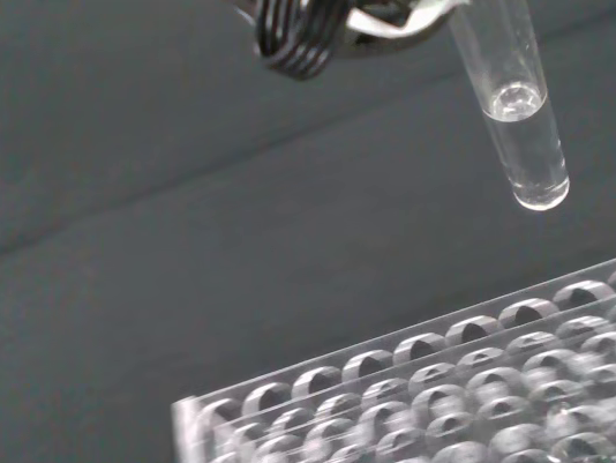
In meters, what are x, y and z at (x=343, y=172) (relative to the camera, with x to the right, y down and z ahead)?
(0.023, -0.038, 0.456)

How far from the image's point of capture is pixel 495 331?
0.36m

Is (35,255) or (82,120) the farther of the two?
(82,120)

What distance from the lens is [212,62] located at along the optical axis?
0.56 meters

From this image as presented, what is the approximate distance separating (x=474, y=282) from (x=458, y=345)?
46 mm

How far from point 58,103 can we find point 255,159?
8.09 inches

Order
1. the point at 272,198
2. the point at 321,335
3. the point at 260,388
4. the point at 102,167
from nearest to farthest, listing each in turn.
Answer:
1. the point at 260,388
2. the point at 321,335
3. the point at 272,198
4. the point at 102,167

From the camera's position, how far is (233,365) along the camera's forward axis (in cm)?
40.8

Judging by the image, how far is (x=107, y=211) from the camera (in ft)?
1.66

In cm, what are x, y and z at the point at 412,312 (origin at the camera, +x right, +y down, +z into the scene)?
(5.8, 4.5, 39.0)

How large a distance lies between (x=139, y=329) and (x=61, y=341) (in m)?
0.06

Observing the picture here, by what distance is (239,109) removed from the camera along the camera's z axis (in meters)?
0.52

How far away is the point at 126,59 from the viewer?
592 mm

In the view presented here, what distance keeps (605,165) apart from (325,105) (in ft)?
0.62

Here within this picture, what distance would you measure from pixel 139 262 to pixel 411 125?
0.20 m

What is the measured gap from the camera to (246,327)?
41.9 centimetres

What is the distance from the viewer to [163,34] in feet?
1.95

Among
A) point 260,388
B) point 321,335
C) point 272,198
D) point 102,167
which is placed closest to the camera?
point 260,388

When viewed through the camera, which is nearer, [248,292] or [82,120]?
[248,292]

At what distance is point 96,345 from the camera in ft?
1.47

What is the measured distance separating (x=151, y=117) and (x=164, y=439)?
0.25 m

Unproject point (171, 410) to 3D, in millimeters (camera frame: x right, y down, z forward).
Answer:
(-77, 102, 407)

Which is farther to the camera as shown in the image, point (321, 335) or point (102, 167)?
point (102, 167)
